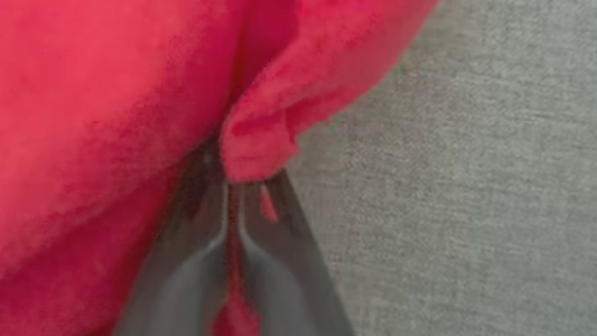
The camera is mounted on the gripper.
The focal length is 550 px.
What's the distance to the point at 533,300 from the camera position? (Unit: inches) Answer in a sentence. The point at 533,300 sits 4.7 inches from the camera.
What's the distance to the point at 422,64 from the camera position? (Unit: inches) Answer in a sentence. The point at 422,64 sits 4.5 inches from the camera.
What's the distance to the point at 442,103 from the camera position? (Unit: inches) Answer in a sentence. The point at 442,103 sits 4.5 inches from the camera.
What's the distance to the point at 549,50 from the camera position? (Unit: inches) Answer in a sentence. The point at 549,50 sits 4.4 inches from the camera.
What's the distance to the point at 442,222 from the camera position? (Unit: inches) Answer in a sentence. The point at 442,222 sits 4.6 inches from the camera.
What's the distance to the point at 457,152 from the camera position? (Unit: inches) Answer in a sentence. The point at 457,152 sits 4.5 inches from the camera.
